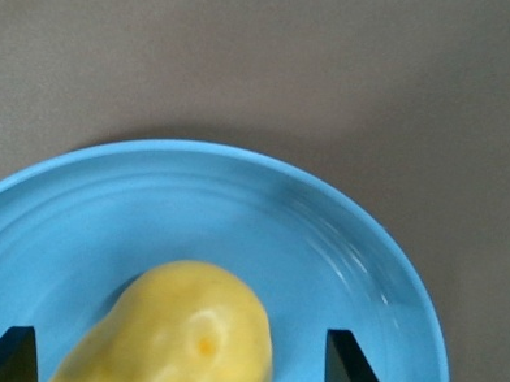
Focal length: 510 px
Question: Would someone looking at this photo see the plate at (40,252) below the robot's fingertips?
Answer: No.

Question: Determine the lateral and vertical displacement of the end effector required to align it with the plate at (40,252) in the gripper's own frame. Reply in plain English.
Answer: Before approaching the plate, the arm must first move 51mm to the left and 25mm up.

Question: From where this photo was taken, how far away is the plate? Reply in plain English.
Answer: The plate sits 175mm from the camera.

